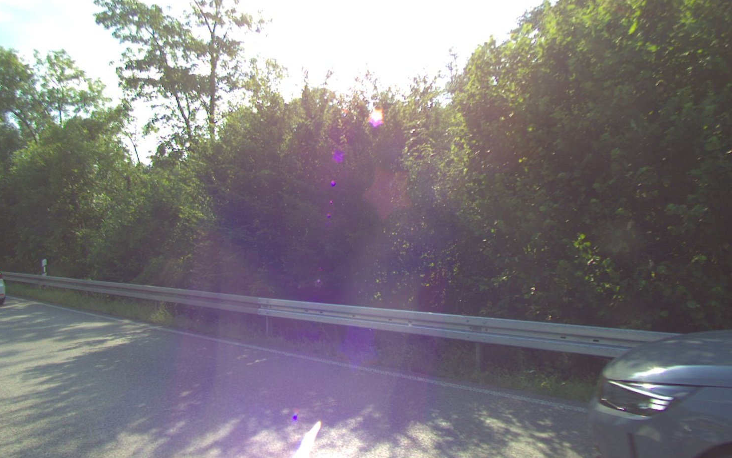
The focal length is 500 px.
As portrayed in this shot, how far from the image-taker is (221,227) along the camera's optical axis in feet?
36.3

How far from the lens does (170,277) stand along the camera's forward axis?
14098 millimetres

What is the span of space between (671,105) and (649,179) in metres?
0.83

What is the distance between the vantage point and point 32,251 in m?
18.3

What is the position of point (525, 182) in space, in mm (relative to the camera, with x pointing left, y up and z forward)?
(-2021, 572, 6647)

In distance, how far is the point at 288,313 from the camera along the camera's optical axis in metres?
8.28

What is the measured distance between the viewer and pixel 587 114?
6.80 meters

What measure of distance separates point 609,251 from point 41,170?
61.8ft

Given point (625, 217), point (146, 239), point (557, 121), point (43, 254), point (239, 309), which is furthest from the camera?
point (43, 254)

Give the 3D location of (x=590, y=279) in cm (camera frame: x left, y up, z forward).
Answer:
(-267, -59, 625)

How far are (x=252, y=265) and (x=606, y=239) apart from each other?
21.3 feet

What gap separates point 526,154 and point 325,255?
453 cm

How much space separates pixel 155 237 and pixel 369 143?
25.5 ft

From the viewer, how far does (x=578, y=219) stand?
6556mm

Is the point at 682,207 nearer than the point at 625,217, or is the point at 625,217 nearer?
the point at 682,207

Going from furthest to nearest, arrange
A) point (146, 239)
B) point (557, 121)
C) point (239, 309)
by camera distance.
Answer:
point (146, 239), point (239, 309), point (557, 121)

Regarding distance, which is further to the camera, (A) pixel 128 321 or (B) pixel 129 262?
(B) pixel 129 262

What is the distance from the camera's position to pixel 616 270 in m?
6.52

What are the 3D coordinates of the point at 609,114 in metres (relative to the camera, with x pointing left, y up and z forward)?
(-3.06, 1.41, 6.72)

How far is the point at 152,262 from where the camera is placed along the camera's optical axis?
13.4 meters

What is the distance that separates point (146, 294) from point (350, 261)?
5.26 m

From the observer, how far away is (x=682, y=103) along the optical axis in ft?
19.0

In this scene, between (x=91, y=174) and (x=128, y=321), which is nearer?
(x=128, y=321)
